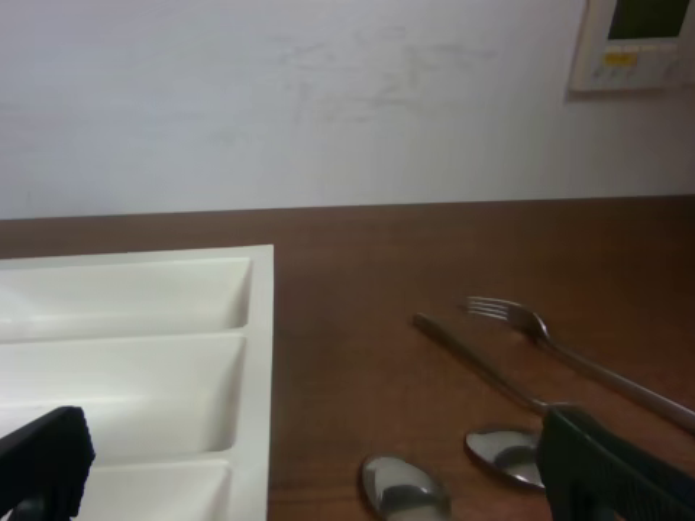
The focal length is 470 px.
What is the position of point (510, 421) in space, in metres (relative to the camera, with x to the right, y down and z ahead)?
(0.107, 0.106, 0.319)

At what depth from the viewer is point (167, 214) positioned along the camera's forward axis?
1.966 ft

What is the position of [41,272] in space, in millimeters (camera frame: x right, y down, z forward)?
(-262, 11, 379)

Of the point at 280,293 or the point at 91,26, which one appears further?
the point at 91,26

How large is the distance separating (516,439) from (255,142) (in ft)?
1.424

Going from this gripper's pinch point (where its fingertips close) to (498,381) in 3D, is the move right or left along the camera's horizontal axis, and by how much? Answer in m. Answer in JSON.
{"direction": "right", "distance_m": 0.117}

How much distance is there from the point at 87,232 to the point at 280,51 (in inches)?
12.48

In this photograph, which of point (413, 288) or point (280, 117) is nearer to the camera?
point (413, 288)

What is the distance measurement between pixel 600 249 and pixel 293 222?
345 millimetres

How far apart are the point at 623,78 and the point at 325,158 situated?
356 mm

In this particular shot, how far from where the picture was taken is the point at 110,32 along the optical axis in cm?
50.2

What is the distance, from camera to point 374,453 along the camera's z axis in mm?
293

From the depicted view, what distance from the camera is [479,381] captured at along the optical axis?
35.0 cm

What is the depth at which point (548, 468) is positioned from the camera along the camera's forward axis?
0.095 meters

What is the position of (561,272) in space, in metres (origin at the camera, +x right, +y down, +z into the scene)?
(0.211, 0.012, 0.484)

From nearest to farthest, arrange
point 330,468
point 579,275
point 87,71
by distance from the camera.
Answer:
point 330,468 < point 579,275 < point 87,71

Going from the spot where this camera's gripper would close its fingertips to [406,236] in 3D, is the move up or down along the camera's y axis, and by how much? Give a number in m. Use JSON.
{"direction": "up", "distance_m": 0.062}

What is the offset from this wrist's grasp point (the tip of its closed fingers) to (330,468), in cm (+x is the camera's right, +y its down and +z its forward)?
(-0.2, 9.0, 18.8)

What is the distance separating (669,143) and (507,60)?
0.244 meters

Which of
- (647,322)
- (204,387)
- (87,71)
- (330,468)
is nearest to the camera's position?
(330,468)

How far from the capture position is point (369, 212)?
1.989 feet

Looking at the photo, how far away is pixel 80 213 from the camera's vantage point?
1.972 feet

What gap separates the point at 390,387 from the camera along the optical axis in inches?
13.46

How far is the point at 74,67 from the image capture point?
51.5 cm

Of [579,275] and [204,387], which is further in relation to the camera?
[579,275]

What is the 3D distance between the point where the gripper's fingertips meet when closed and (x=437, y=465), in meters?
0.222

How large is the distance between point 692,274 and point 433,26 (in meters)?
0.367
